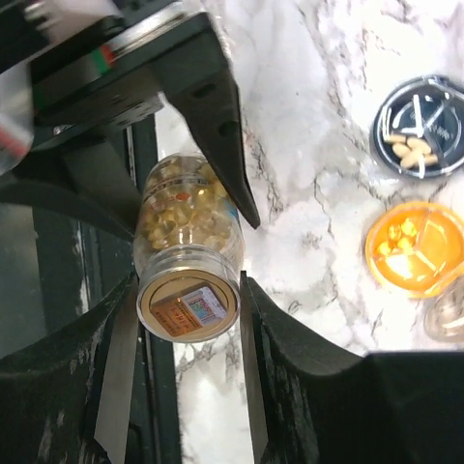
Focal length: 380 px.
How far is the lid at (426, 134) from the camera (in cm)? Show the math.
True span ≈ 7.3 cm
Edge pixels: (412, 176), (447, 77)
Apparent span = √((447 − 412)² + (176 − 77)²) = 105 px
Distance = focal length × true span / apparent span = 380 × 7.3 / 105 = 26.4 cm
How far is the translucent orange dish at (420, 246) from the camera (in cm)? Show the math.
True span ≈ 7.5 cm
Edge pixels: (378, 280), (458, 217)
Apparent span = √((458 − 378)² + (280 − 217)²) = 102 px
Distance = focal length × true span / apparent span = 380 × 7.5 / 102 = 27.9 cm
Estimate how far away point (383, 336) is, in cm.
31.9
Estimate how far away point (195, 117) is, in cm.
13.3
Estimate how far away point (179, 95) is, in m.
0.11
